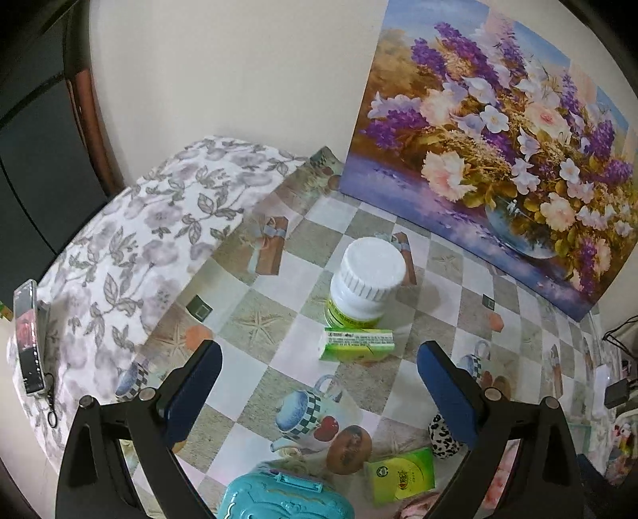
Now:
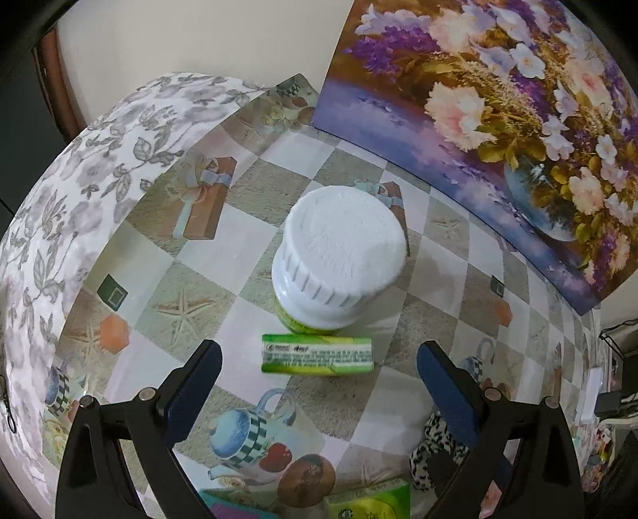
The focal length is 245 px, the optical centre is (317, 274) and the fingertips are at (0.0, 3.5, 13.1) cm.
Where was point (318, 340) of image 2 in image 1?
[359, 330]
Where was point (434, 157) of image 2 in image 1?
[432, 209]
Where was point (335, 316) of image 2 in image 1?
[371, 308]
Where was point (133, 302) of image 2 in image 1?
[217, 316]
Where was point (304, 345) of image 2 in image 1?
[350, 333]
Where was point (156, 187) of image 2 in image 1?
[233, 236]
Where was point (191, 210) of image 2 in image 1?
[259, 254]
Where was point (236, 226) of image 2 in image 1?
[293, 267]
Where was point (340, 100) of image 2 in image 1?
[360, 171]
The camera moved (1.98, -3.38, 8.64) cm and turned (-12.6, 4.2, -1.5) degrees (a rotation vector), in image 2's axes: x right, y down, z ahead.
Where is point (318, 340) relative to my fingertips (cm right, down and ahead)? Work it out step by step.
In image 1: (359, 330)
Lens distortion: small
With the camera's turn undone = (359, 330) rotated by (12.6, -4.2, 1.5) degrees = (339, 276)
Shift in y = 276 - 340 = -64 px
Pixels from centre = 276 - 274 = 2 px
Depth = (focal length * move down - pixels from centre * move ahead) / shift = (245 * (-3.38) - 2 * 8.64) / (-64) = (-828.1 - 17.28) / (-64) = -845.38 / (-64) = 13.2 cm
Right of the camera = (x - centre x) * depth / focal length = (318 - 317) * 13.2 / 245 = 0.1 cm
Down from the camera = (y - centre y) * depth / focal length = (340 - 274) * 13.2 / 245 = 3.6 cm
From the fingertips = (right, down, depth) - fingertips = (0.1, 3.6, 13.2) - (0.0, 3.5, 13.1) = (0.1, 0.1, 0.1) cm
Between the fingers? yes
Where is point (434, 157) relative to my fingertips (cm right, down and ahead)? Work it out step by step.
In image 1: (432, 209)
Lens distortion: too large to triangulate
Estimated depth ~ 23.7 cm
Right of the camera ~ 13.5 cm
Down from the camera ~ -13.5 cm
From the fingertips = (right, down, depth) - fingertips = (13.5, -13.5, 23.7) - (0.0, 3.5, 13.1) = (13.5, -17.0, 10.6) cm
Between the fingers? no
